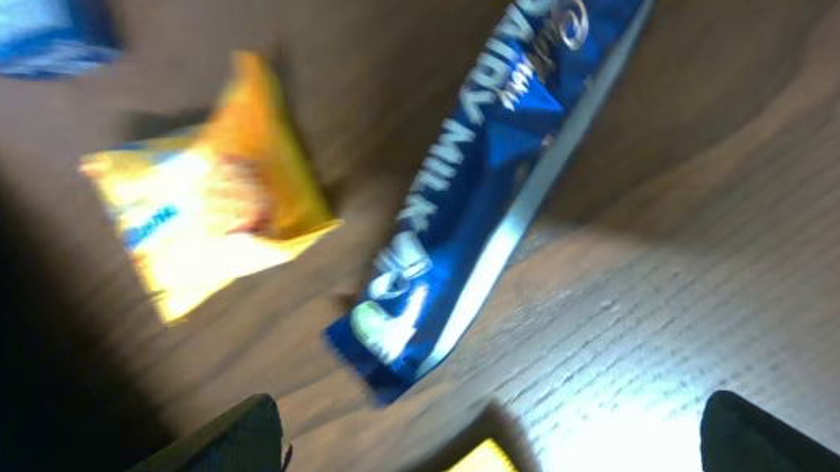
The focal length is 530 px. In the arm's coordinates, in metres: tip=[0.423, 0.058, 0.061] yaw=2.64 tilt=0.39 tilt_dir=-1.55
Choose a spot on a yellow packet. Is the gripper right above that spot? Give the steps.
Yellow packet: at (218, 211)
Spot straight below the gripper: (531, 333)
Error right in the picture ≈ -0.087 m
Error up in the picture ≈ 0.038 m
Picture right, in the arm's axes = (cos(yaw), sin(yaw)) = (cos(2.64), sin(2.64)) = (-0.877, 0.481)
Picture up, in the arm's axes = (-sin(yaw), cos(yaw)) = (-0.481, -0.877)
Move = error right · picture right + error up · picture up = -0.087 · (-0.877, 0.481) + 0.038 · (-0.481, -0.877) = (0.058, -0.075) m
Target = tip + move = (0.423, 0.058) + (0.058, -0.075) = (0.481, -0.017) m
Distance to move = √(0.058² + (-0.075)²) = 0.095 m
Lined up (within 0.02 m)? 0.095 ≥ 0.02, so no
